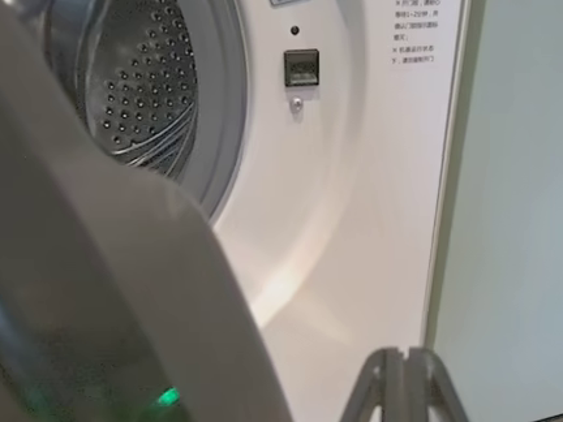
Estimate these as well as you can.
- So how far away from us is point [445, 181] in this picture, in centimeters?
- 44.3 cm.
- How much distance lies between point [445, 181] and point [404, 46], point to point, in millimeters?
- 106 mm.
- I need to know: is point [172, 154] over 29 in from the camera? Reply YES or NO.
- NO.
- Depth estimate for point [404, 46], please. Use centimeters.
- 38.3 cm.
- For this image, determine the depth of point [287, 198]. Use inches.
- 17.3 in.
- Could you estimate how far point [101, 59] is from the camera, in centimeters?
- 37.2 cm.
